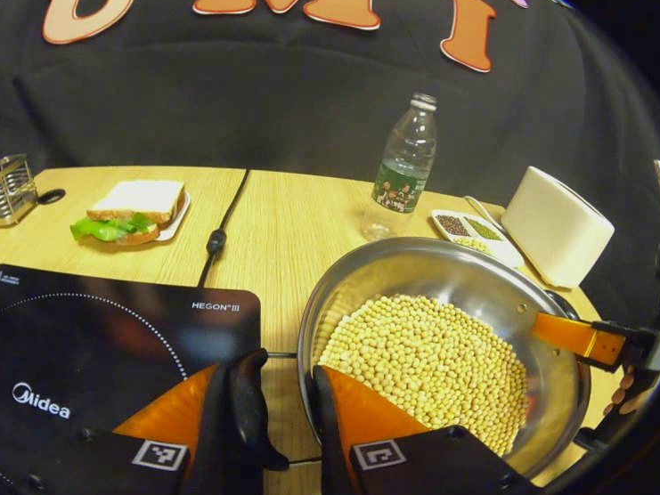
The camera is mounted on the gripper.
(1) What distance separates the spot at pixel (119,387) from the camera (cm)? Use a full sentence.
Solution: In this image, the depth of the spot at pixel (119,387) is roughly 10.8 centimeters.
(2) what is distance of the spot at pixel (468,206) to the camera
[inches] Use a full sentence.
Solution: The spot at pixel (468,206) is at a depth of 21.0 inches.
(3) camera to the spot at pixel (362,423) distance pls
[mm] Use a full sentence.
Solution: The camera is separated from the spot at pixel (362,423) by 87 millimeters.
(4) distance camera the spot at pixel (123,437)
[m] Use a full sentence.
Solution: Relative to the camera, the spot at pixel (123,437) sits at a depth of 0.051 meters.
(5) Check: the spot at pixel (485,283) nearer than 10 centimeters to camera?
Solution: No
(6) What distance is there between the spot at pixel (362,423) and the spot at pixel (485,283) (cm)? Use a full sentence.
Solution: From the spot at pixel (362,423) to the spot at pixel (485,283) it is 24.6 centimeters.
